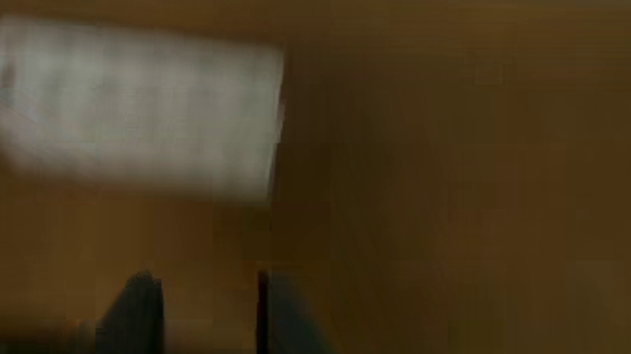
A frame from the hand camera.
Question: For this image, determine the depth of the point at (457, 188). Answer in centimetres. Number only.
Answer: 43.6

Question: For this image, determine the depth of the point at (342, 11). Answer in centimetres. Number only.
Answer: 47.5

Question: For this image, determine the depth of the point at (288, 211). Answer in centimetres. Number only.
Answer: 41.5

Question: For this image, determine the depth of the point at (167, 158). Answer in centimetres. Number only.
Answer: 40.6

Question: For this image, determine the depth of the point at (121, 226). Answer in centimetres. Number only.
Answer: 39.6

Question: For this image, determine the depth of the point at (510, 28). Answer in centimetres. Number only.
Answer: 48.7

